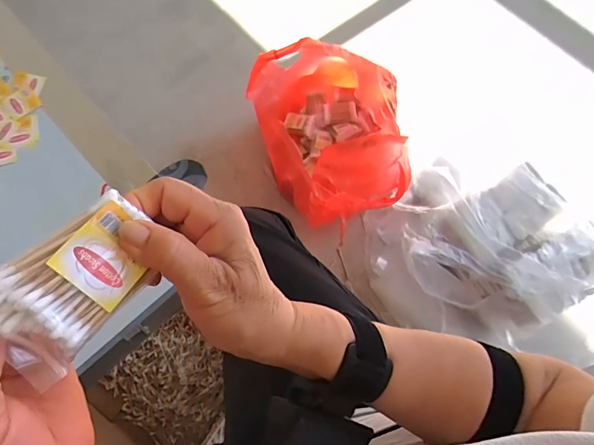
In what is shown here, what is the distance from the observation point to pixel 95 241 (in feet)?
0.63

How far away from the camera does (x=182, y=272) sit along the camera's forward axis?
0.655ft

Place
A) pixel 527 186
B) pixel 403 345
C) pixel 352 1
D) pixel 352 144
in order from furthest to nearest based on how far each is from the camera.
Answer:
pixel 352 1 > pixel 352 144 > pixel 527 186 > pixel 403 345

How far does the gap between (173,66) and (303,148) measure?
0.37 m

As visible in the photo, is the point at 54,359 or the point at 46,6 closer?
the point at 54,359

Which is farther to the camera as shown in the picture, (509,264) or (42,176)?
(509,264)

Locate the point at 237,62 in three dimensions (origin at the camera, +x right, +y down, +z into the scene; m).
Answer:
(-0.167, -0.443, 1.100)

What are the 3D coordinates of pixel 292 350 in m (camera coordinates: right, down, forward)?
(-0.003, 0.076, 0.239)

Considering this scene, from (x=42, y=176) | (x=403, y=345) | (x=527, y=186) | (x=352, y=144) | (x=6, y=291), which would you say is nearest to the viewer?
(x=6, y=291)

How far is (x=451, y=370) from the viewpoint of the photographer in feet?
0.88

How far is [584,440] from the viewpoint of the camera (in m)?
0.19

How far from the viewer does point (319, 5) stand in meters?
1.27

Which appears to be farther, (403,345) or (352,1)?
(352,1)

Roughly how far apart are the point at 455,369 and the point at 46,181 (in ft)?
1.63

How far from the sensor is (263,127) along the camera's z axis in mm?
918

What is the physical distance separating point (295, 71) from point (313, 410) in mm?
836

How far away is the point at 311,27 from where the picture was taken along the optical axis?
1.19m

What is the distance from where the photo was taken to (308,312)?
0.25 m

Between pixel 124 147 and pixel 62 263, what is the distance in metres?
0.39

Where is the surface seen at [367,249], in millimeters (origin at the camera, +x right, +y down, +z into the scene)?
(160, 63, 943)

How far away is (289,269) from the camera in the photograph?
48.2cm

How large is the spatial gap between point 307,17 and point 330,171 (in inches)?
25.20

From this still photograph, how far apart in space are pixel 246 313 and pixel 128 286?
2.49 inches
